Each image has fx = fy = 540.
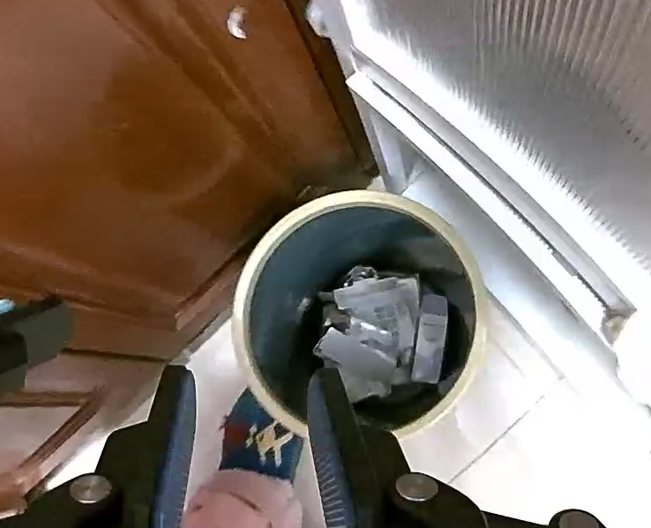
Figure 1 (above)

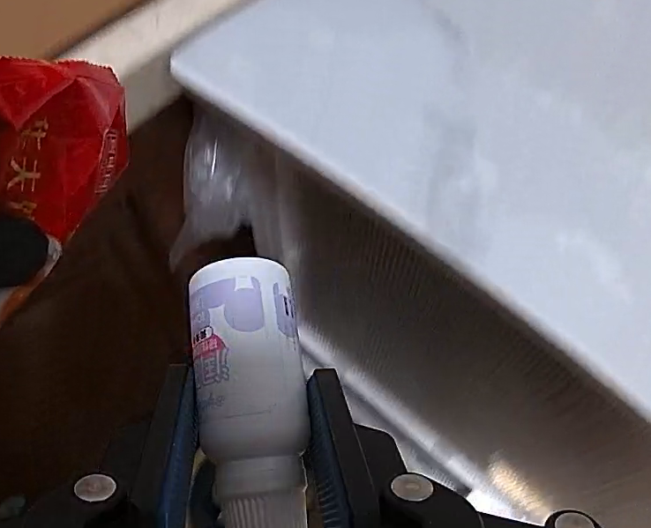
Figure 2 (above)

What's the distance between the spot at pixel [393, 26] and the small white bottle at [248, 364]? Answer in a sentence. distance from the spot at pixel [393, 26] to the small white bottle at [248, 364] is roughly 0.285 m
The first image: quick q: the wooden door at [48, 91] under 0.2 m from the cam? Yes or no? No
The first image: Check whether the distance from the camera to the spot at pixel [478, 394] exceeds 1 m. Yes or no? No
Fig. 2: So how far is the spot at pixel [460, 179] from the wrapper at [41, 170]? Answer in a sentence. A string stretched from the spot at pixel [460, 179] to the wrapper at [41, 170] would measure 0.198 m.
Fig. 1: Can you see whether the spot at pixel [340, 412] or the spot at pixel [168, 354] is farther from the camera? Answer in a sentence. Between the spot at pixel [340, 412] and the spot at pixel [168, 354], the more distant from the lens is the spot at pixel [168, 354].
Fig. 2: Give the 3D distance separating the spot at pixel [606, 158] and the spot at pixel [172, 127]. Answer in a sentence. The spot at pixel [606, 158] and the spot at pixel [172, 127] sit about 0.279 m from each other.
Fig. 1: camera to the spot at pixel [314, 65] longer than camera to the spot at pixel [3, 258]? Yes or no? Yes
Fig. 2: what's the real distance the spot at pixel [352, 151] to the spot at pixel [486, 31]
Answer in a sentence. In the real scene, the spot at pixel [352, 151] and the spot at pixel [486, 31] are separated by 0.143 m, point to point.
